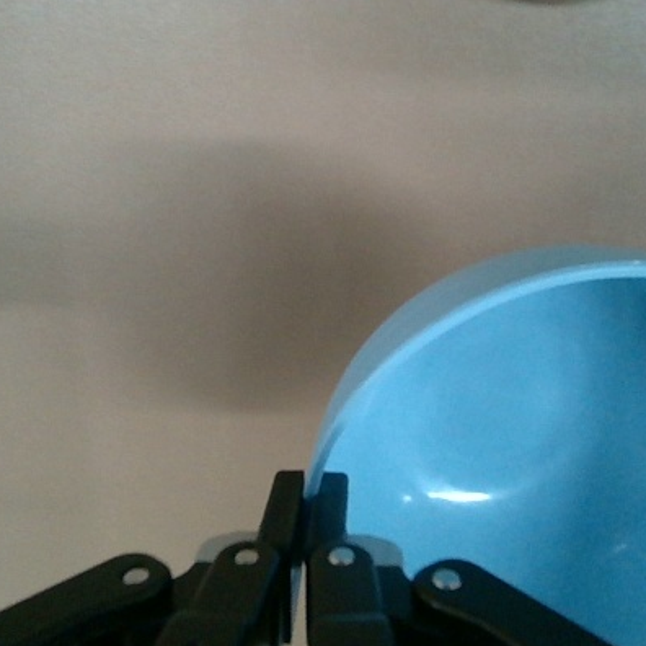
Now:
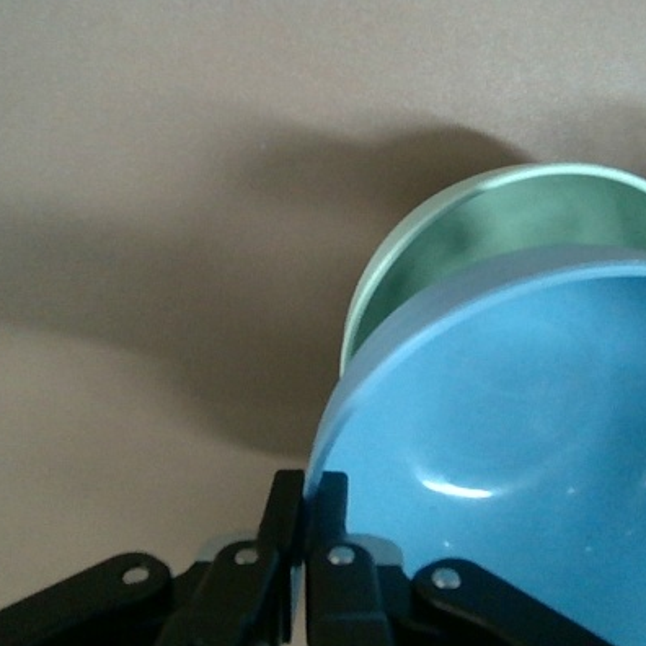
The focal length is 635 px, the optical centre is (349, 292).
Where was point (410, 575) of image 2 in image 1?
moved
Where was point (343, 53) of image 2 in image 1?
out of view
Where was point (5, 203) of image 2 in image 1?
out of view
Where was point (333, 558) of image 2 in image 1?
on the gripper
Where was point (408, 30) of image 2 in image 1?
out of view
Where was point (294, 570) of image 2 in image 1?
on the gripper
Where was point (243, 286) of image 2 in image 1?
out of view
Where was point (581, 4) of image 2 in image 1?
out of view
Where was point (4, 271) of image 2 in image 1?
out of view
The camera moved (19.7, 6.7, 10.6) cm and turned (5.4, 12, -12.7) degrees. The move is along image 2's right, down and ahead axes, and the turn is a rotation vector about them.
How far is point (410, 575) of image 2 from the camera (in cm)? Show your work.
Match in image 1: it moved, so can't triangulate
Depth ≈ 18.7 cm
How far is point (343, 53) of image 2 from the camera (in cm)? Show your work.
Match in image 1: out of view, so can't triangulate
Depth ≈ 21.6 cm
